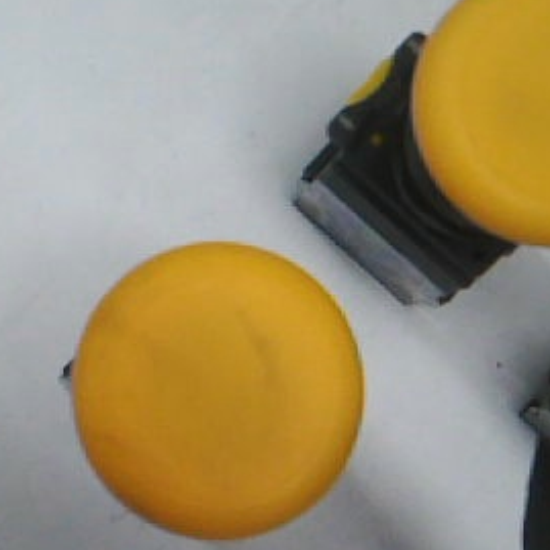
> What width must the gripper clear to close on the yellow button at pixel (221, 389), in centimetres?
3.8
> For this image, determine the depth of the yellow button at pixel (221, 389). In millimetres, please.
128
